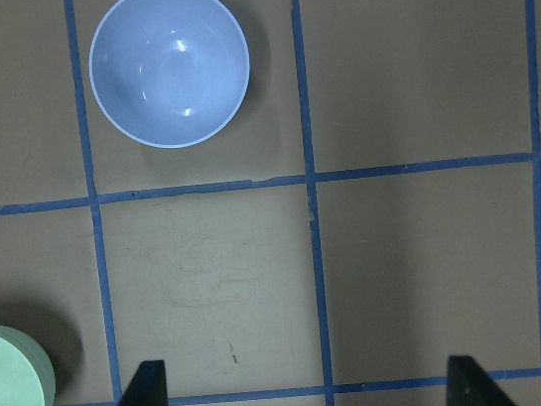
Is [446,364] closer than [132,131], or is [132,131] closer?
[132,131]

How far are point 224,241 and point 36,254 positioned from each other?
216 mm

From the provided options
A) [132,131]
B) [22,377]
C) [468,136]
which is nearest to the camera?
[132,131]

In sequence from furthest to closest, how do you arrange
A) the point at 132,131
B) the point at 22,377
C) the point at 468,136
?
the point at 22,377 > the point at 468,136 > the point at 132,131

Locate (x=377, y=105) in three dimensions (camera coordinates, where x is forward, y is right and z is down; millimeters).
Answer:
(493, 114, -104)

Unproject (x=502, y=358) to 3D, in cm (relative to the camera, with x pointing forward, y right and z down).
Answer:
(52.7, 26.5, 17.8)

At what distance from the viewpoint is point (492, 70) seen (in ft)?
1.58

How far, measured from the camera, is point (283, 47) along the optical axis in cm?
49.0

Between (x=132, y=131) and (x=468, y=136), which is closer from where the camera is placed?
(x=132, y=131)

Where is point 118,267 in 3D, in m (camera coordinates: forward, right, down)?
(0.525, -0.171, 0.073)

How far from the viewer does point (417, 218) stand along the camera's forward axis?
506 millimetres

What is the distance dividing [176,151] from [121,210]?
91 millimetres

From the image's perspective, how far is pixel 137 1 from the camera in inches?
17.27

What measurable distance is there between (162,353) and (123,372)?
2.03 inches

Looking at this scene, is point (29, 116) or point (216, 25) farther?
point (29, 116)

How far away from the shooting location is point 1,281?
533 mm

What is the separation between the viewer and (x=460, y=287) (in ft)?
1.69

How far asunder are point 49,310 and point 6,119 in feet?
0.72

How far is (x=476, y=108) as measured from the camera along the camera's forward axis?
48.8cm

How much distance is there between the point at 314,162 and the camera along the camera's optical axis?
50.3 cm

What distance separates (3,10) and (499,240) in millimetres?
592

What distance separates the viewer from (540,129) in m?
0.49

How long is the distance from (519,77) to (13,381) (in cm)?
64.9
